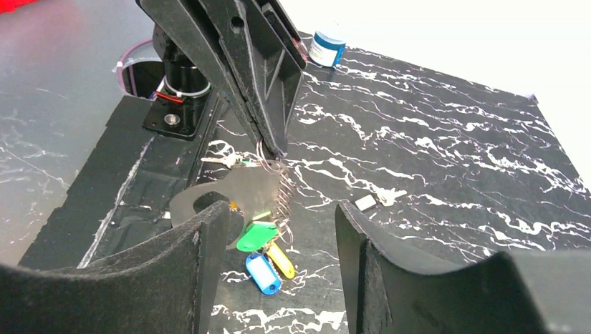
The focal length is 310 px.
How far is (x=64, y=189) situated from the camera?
0.34 metres

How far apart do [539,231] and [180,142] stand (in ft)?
1.85

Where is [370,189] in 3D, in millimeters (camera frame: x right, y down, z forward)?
(109, 32, 453)

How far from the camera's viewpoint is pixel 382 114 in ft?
1.86

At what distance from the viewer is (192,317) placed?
0.09 meters

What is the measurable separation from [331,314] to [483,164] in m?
0.41

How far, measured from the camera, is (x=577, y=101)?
0.67 meters

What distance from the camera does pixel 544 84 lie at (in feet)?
2.50

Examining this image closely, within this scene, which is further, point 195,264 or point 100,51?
point 100,51

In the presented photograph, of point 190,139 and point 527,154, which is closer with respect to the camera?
point 190,139

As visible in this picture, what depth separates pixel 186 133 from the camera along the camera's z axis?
0.42 meters

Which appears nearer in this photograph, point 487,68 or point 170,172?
point 170,172

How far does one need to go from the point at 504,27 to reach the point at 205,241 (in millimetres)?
813

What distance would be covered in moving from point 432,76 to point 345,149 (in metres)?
0.36

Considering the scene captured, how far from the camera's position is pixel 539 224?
0.50 m

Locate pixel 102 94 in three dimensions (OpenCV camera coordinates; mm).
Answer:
(-272, -103, 438)

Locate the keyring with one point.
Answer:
[240, 189]

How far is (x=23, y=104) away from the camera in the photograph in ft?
1.30

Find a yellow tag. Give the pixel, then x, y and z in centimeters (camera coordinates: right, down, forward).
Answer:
[281, 260], at (-1.5, 10.3, 34.1)
